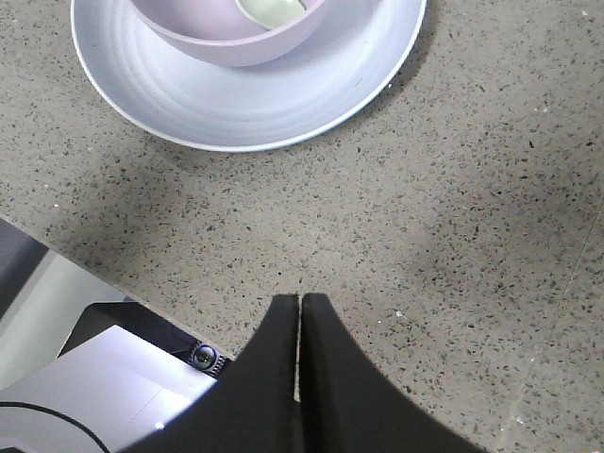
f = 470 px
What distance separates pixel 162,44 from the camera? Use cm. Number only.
30.5
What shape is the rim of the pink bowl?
Round
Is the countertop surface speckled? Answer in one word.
Yes
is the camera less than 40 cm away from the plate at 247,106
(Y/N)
Y
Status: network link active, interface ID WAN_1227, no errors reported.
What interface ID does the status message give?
WAN_1227
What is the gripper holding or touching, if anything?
Nothing visible
